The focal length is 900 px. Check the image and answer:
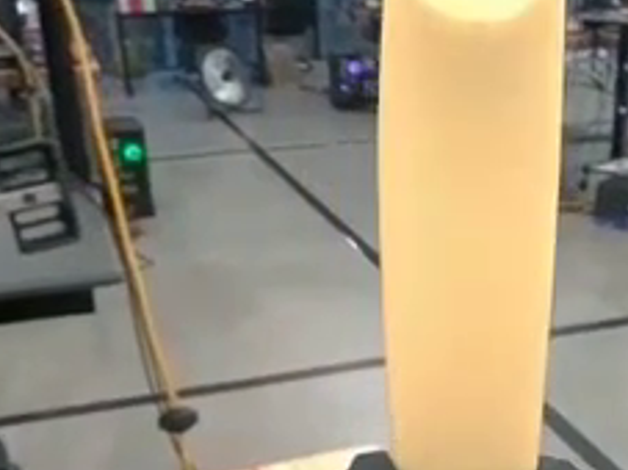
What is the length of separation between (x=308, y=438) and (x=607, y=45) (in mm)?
3344

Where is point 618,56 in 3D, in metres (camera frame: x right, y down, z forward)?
(1.638, -0.951, 4.811)

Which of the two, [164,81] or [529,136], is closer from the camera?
[529,136]

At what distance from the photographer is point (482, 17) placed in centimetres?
8.9

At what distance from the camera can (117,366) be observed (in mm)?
3324

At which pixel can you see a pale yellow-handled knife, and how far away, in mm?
(471, 255), 95 mm

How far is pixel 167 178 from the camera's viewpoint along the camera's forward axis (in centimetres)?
579.8

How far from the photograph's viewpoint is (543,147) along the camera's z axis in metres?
0.09

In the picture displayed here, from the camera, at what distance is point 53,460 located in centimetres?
270.1

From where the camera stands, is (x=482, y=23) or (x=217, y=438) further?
(x=217, y=438)

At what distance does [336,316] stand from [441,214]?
11.645ft

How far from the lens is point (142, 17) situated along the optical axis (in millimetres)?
6952

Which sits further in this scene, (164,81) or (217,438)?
(164,81)

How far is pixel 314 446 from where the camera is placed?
2683 mm

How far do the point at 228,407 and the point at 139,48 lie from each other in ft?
15.48

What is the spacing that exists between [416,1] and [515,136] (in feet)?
0.06

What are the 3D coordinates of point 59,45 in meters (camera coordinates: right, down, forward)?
(-0.409, -0.303, 1.544)

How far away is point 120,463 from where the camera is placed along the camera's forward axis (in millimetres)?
2676
